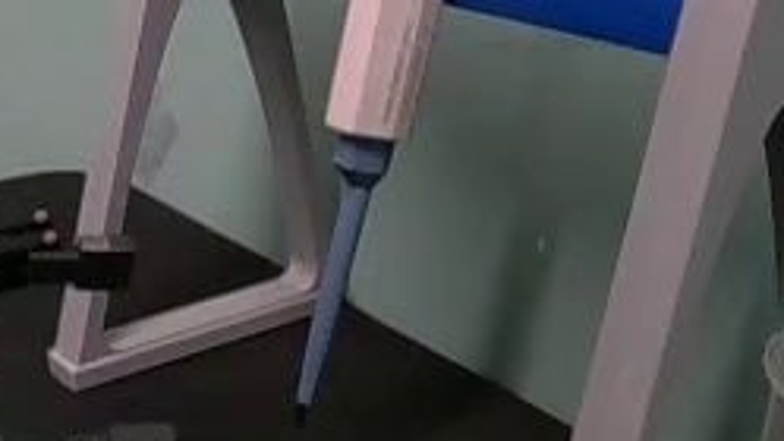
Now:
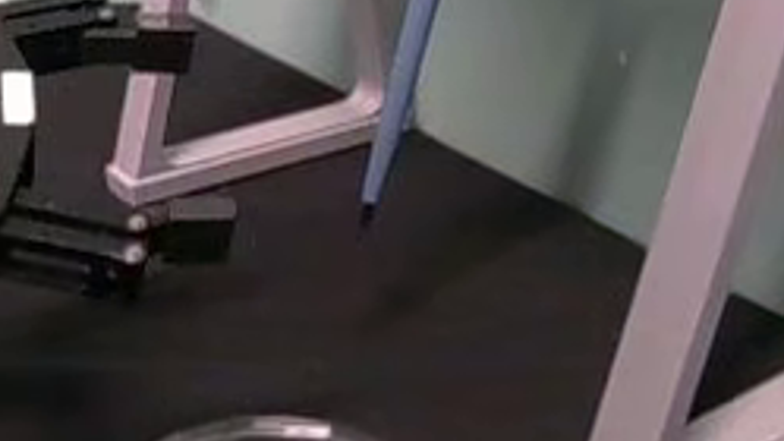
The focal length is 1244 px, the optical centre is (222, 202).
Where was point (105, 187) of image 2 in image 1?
[47, 371]
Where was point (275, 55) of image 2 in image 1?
[213, 227]
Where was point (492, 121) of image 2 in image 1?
[421, 299]
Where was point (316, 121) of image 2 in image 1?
[253, 299]
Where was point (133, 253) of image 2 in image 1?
out of view
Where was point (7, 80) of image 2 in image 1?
out of view
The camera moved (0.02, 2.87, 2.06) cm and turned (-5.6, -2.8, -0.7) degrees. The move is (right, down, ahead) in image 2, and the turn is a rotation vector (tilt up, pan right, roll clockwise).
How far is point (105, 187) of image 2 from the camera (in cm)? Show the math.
Match in image 1: (47, 371)
Lens distortion: small
Without the rotation = (47, 371) rotated by (5.6, 2.8, 0.7) degrees = (109, 246)
Disparity in y = 246 − 187 = 59 px
Pixels from centre = 246 − 202 = 44 px
Depth = (focal length × move down − pixels from centre × move ahead) ÷ disparity = (1244 × 2.87 − 44 × 2.06) ÷ 59 = (3570.28 − 90.64) ÷ 59 = 3479.64 ÷ 59 = 59.0 cm
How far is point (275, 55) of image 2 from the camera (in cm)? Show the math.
Match in image 1: (213, 227)
Lens distortion: small
Without the rotation = (213, 227) rotated by (5.6, 2.8, 0.7) degrees = (274, 105)
Disparity in y = 105 − 55 = 50 px
Pixels from centre = 105 − 202 = -97 px
Depth = (focal length × move down − pixels from centre × move ahead) ÷ disparity = (1244 × 2.87 − (-97) × 2.06) ÷ 50 = (3570.28 − (-199.82)) ÷ 50 = 3770.1 ÷ 50 = 75.4 cm
